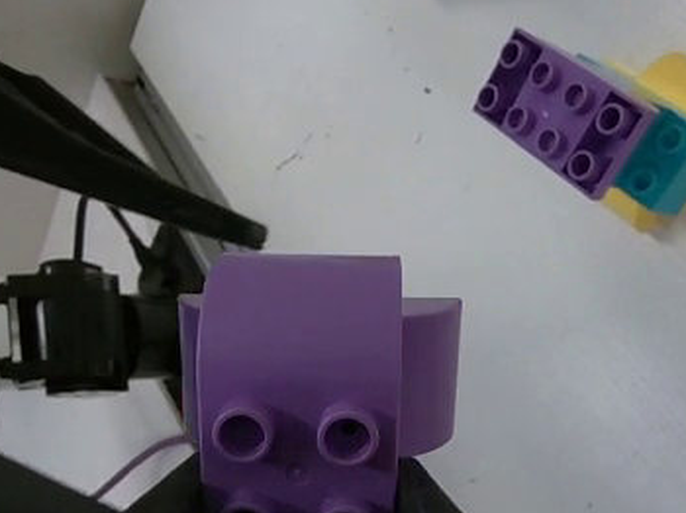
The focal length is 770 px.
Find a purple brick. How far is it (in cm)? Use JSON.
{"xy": [567, 116], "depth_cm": 24.9}
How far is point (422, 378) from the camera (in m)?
0.137
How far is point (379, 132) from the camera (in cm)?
43.7
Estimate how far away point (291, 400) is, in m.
0.116
